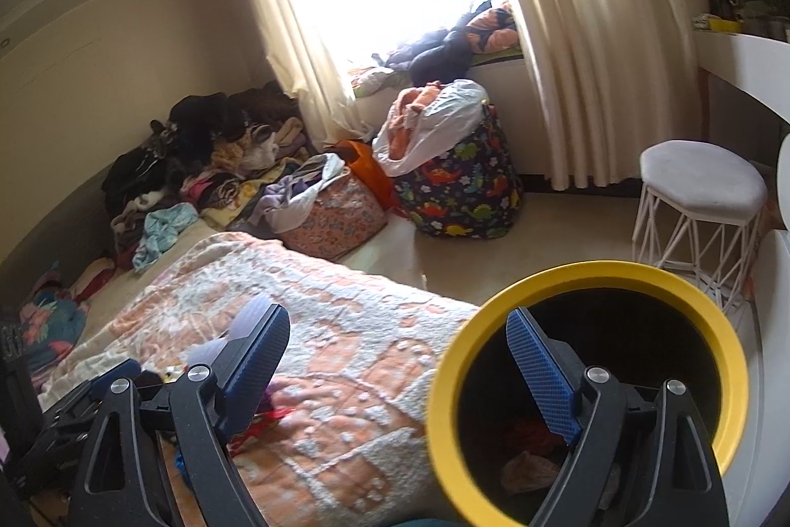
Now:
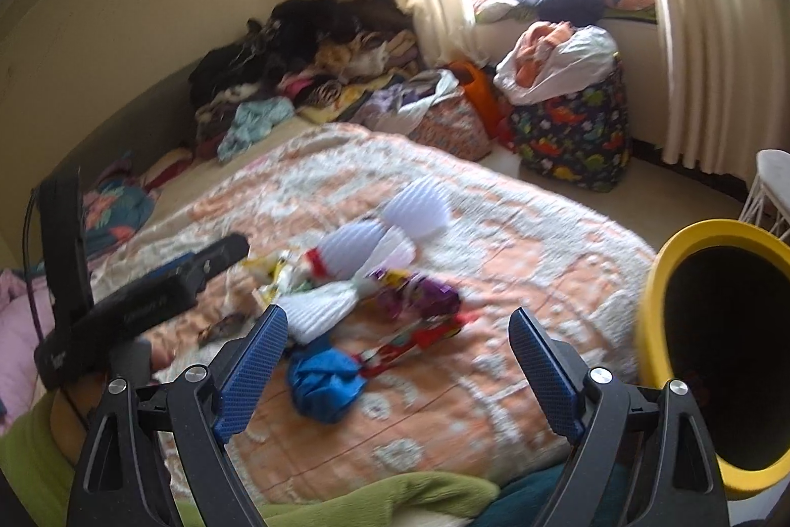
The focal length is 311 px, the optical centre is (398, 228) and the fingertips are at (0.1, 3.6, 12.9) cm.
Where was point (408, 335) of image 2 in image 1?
[242, 428]
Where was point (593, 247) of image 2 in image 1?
[406, 332]
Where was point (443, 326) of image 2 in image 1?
[263, 420]
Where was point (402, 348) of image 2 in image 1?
[242, 438]
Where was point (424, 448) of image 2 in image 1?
[266, 510]
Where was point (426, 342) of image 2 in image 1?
[257, 432]
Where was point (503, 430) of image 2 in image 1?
[322, 498]
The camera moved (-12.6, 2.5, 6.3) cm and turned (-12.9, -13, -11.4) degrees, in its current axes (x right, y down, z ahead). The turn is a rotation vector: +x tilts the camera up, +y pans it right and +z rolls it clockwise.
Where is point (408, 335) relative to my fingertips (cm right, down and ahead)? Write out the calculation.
Match in image 1: (242, 428)
Lens distortion: too large to triangulate
Depth: about 22.1 cm
Right of the camera: about 0.7 cm
Down from the camera: about 7.9 cm
From the fingertips = (right, down, depth) - fingertips = (0.7, 7.9, 22.1) - (0.1, 3.6, 12.9) = (0.6, 4.3, 9.2) cm
Between the fingers? no
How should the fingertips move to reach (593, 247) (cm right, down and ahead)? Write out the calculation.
Match in image 1: (406, 332)
Lens distortion: too large to triangulate
Depth: about 26.3 cm
Right of the camera: about 19.3 cm
Down from the camera: about 1.8 cm
From the fingertips = (right, down, depth) - fingertips = (19.3, 1.8, 26.3) - (0.1, 3.6, 12.9) = (19.2, -1.8, 13.4) cm
Between the fingers? no
